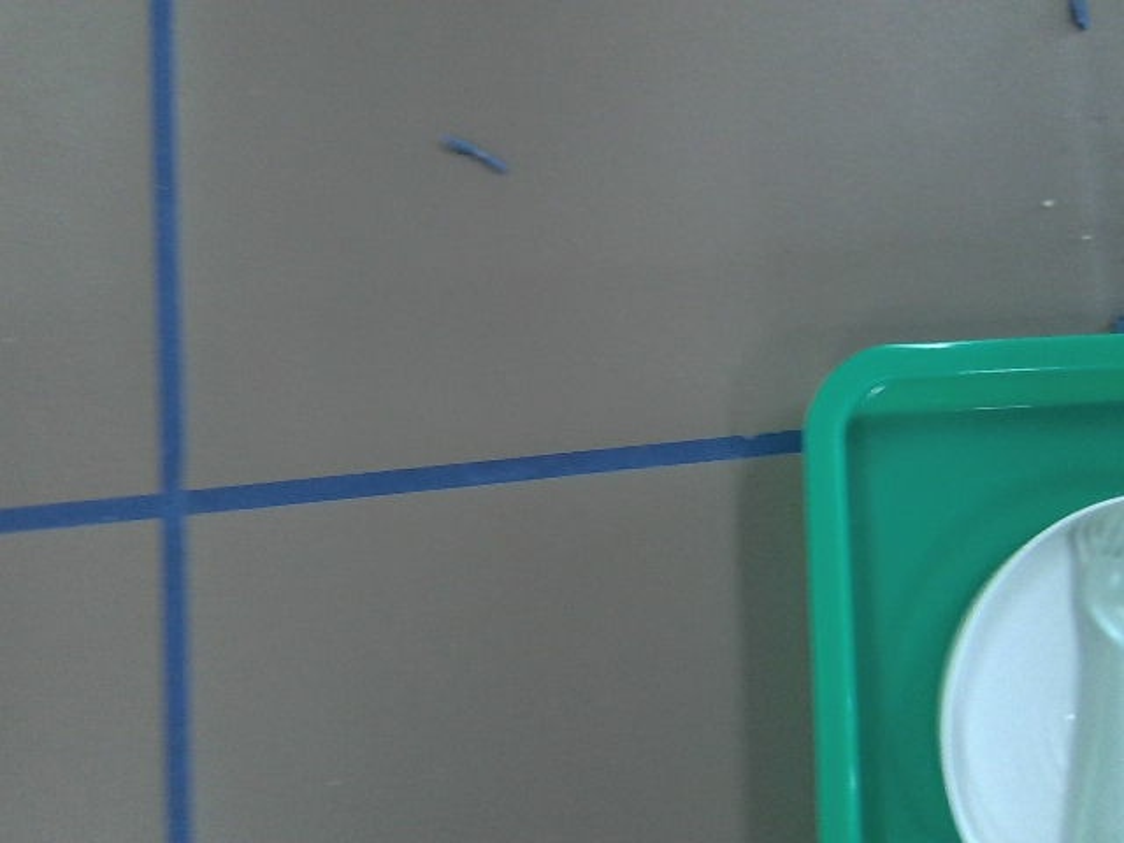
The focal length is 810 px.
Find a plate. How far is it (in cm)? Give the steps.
Pixel: (1008, 698)
Opposite edges: (950, 654), (1074, 676)
Size in the image = √((1074 − 950)² + (676 − 654)²) = 126 px
Real size ≈ 4.8 cm
Distance from the camera = focal length × real size / size in the image = 810 × 4.8 / 126 = 30.9 cm
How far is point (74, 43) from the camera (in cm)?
31.3
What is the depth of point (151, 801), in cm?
29.8
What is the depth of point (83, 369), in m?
0.30
